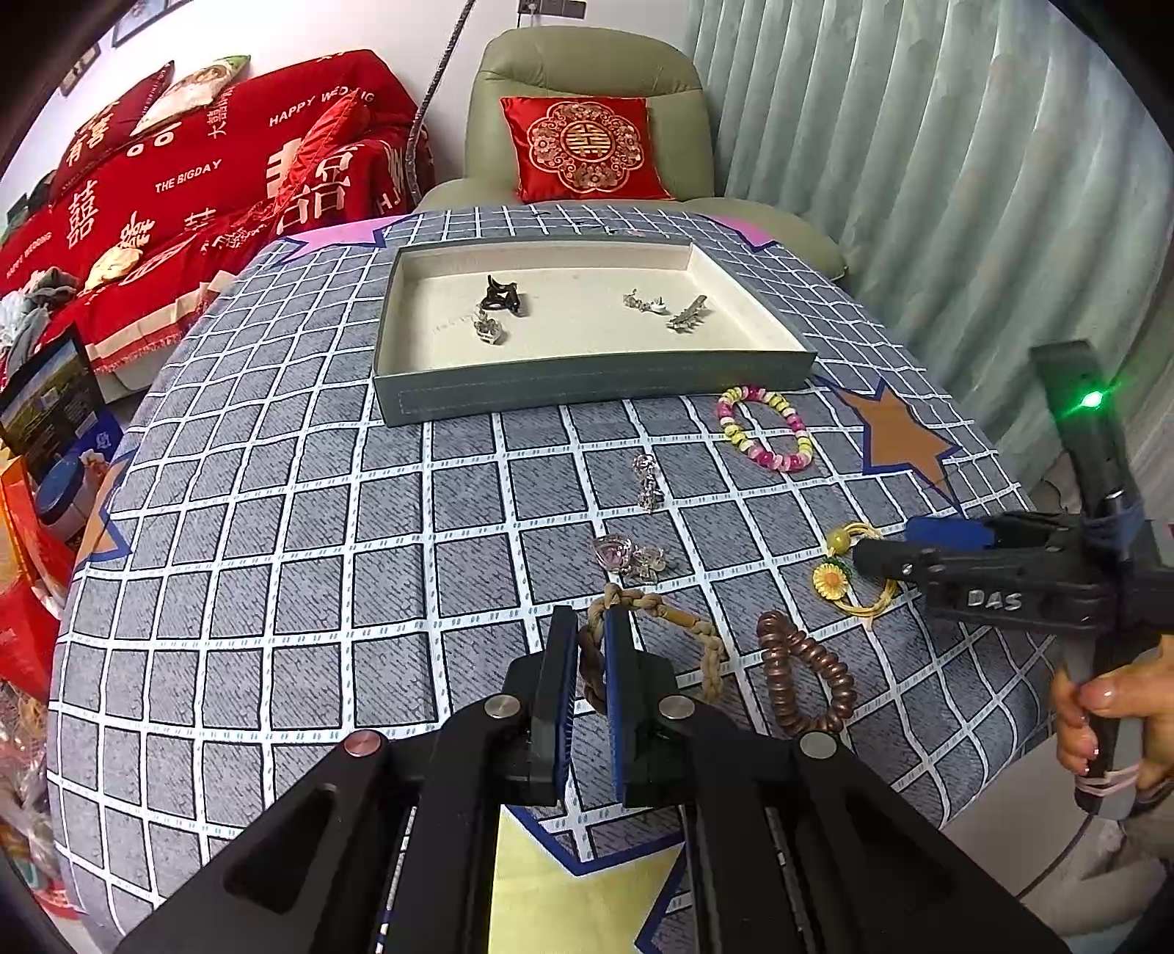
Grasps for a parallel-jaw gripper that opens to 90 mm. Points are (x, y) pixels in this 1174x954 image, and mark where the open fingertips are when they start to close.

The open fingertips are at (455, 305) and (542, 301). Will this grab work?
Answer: Yes

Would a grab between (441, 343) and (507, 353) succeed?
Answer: No

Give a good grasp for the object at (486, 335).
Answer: [[470, 304], [529, 311]]

